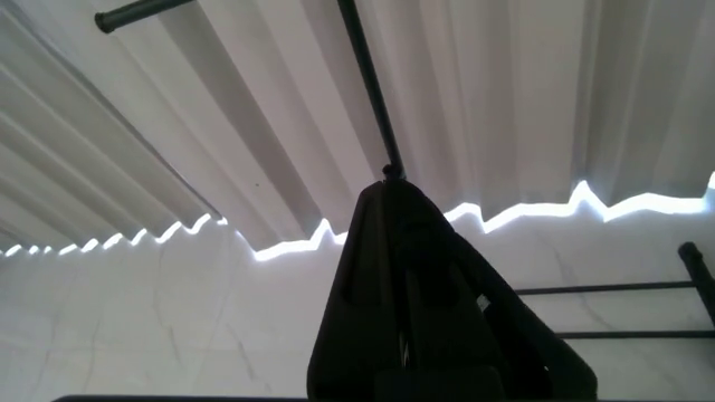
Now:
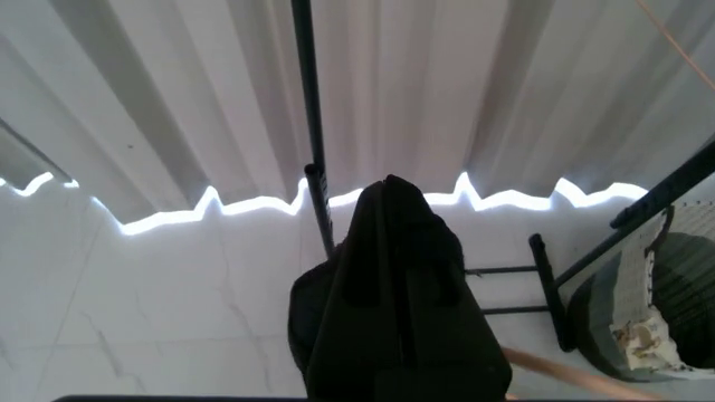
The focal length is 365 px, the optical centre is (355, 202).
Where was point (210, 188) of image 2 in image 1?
[324, 220]
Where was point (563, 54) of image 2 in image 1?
[679, 23]
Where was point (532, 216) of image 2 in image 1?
[680, 221]
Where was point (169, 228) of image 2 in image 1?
[291, 255]
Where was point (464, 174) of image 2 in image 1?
[582, 181]
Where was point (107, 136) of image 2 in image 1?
[242, 177]
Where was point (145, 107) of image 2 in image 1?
[267, 149]
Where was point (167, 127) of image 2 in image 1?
[285, 165]
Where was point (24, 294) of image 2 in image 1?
[189, 309]
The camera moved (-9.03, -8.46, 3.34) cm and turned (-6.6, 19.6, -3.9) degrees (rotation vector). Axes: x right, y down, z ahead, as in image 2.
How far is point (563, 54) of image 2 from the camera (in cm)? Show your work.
Same point in image 1: (679, 23)
Lens distortion: small
Corrected for the turn = (679, 23) rotated by (6.6, -19.6, 3.9) degrees = (523, 27)
Shift in x = 523 - 563 = -40 px
Pixels from centre = 523 - 355 = 168 px
Depth = (focal length * move right - pixels from centre * move ahead) / shift = (365 * (-9.03) - 168 * 3.34) / (-40) = (-3295.95 - 561.12) / (-40) = -3857.07 / (-40) = 96.4 cm
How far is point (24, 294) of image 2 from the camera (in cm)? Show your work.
Same point in image 1: (189, 309)
Lens distortion: small
Corrected for the turn = (189, 309) rotated by (6.6, -19.6, 3.9) degrees = (3, 267)
Shift in y = 267 - 294 = -27 px
Pixels from centre = 267 - 202 = 65 px
Depth = (focal length * move down - pixels from centre * move ahead) / shift = (365 * (-8.46) - 65 * 3.34) / (-27) = (-3087.9 - 217.1) / (-27) = -3305 / (-27) = 122.4 cm
